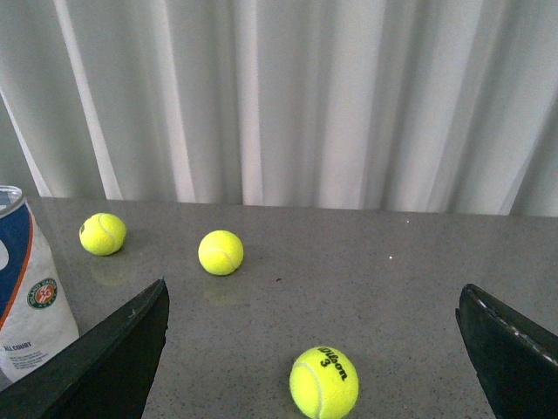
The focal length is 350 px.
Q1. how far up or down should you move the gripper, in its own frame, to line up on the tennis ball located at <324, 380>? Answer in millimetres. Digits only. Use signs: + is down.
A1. 218

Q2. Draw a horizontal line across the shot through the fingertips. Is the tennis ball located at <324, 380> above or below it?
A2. below

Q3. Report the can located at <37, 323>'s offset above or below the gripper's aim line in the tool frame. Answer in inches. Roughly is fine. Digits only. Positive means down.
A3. 7

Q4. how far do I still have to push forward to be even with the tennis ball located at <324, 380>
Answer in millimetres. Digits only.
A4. 120

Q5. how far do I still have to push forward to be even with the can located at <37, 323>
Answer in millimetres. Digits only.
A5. 145

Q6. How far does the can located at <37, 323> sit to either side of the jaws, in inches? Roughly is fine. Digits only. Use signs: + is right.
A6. -9

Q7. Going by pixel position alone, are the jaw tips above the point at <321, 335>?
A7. yes

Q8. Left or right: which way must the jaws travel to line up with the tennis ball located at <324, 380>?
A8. right

